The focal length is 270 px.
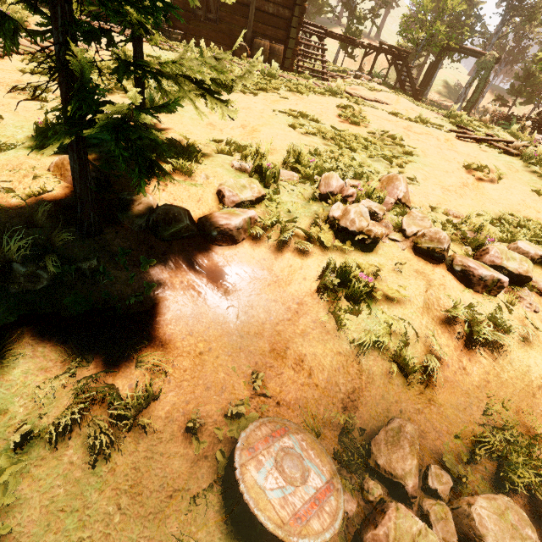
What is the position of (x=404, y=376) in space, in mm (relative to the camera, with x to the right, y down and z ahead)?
(1214, 960, 2467)

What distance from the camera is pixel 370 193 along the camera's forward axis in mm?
3479

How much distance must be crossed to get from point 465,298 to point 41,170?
14.9 ft

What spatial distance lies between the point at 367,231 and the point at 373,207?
0.46 meters

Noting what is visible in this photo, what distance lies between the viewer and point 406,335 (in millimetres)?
2555

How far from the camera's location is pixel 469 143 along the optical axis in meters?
6.68

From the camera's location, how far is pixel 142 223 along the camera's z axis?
255 cm

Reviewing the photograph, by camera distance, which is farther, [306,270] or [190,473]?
[306,270]

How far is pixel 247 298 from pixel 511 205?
498 centimetres

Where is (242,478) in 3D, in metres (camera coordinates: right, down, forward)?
(-0.17, 1.22, 1.60)

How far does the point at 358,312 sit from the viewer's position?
8.67 feet

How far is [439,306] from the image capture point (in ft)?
9.18

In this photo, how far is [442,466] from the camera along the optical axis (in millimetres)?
2250

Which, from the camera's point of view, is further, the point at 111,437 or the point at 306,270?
the point at 306,270

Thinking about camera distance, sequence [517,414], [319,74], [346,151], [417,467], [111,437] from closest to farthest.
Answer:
[111,437], [417,467], [517,414], [346,151], [319,74]

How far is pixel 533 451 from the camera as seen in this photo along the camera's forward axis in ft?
7.29

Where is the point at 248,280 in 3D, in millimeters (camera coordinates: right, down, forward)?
(-230, 100, 2773)

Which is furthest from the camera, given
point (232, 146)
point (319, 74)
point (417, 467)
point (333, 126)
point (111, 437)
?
point (319, 74)

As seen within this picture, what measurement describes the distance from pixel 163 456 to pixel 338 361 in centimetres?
150

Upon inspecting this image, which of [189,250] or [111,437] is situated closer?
[111,437]

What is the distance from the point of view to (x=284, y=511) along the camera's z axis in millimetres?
1533

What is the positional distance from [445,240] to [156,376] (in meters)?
3.25

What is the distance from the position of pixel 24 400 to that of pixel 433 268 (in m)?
3.82
